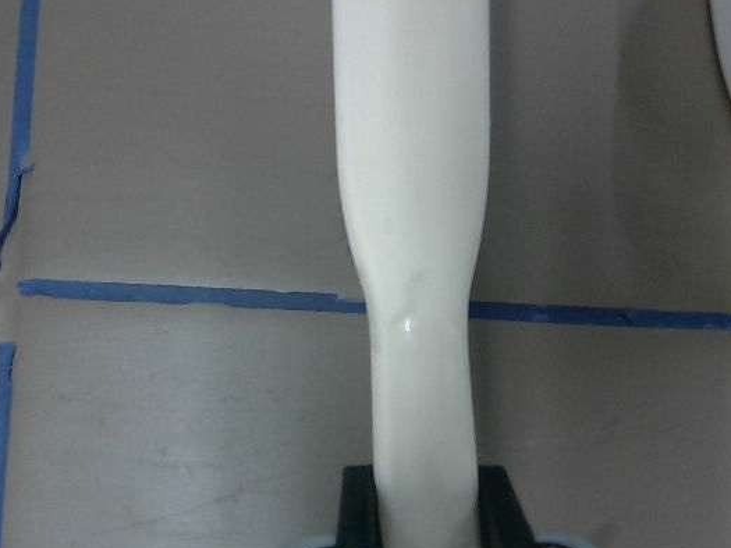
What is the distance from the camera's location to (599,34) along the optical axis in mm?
371

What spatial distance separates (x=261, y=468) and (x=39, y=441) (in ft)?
0.40

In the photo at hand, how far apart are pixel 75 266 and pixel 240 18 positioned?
16.5 cm

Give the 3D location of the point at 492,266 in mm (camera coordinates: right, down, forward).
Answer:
(72, -4, 366)

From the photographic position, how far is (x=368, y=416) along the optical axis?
0.36 m

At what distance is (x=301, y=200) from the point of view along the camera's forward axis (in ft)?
1.19

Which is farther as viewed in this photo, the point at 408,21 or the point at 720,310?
the point at 720,310

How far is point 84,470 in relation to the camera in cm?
35.3

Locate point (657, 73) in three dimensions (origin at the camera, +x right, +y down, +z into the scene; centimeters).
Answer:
(16.9, -11.6, 37.2)

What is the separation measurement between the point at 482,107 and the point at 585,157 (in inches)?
9.03

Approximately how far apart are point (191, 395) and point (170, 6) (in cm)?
21.7

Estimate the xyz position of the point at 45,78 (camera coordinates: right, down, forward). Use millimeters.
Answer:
(-176, -107, 357)

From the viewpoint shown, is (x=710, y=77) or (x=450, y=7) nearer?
(x=450, y=7)

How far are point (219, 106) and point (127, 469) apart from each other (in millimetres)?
207

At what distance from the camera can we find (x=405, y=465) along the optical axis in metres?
0.14

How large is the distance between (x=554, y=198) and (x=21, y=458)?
32.9cm

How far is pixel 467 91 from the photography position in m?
0.16

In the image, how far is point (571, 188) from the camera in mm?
369

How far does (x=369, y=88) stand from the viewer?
0.16 m

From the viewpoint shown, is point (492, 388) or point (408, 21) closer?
point (408, 21)

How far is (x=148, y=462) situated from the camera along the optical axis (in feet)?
1.17
